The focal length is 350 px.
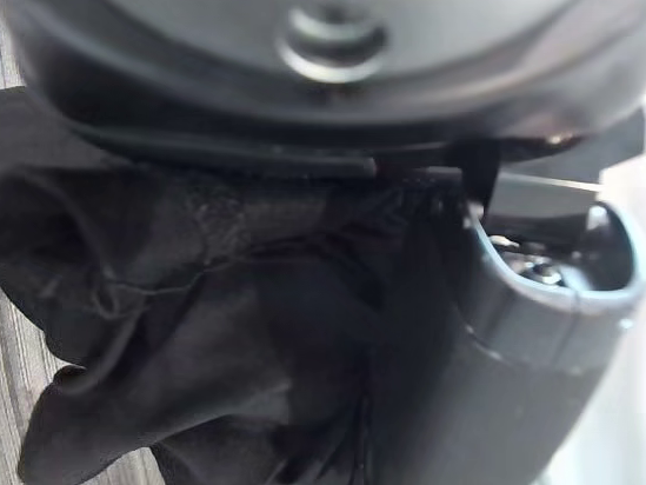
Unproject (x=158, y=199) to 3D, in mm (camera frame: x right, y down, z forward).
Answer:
(-29, -8, 65)

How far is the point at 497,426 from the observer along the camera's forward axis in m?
0.053

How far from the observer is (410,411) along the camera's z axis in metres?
0.060

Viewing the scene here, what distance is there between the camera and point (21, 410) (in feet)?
1.596

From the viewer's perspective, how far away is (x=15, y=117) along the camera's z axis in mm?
76

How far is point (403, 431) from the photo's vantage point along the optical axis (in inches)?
2.43

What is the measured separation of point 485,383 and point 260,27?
0.189 feet

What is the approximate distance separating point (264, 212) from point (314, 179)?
0.036ft

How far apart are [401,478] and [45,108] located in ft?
0.297

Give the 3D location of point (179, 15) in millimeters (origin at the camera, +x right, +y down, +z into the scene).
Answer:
(-17, -27, 44)

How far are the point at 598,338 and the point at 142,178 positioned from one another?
0.251ft

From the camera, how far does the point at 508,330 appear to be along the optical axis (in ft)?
0.152

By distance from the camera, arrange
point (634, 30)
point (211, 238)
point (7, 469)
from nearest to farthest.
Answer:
point (634, 30), point (211, 238), point (7, 469)

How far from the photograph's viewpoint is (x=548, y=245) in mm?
51

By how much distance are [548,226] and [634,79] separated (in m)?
0.023

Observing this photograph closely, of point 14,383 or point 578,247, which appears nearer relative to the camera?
point 578,247

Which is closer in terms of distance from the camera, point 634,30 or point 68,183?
point 634,30

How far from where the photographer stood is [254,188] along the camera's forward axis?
0.063 metres

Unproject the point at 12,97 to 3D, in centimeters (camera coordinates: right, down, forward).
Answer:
(-6.8, -3.2, 8.2)

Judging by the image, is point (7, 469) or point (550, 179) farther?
point (7, 469)

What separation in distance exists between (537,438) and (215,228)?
65 millimetres

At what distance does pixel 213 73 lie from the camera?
5.2 centimetres

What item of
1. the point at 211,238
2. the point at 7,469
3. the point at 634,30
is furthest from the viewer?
the point at 7,469
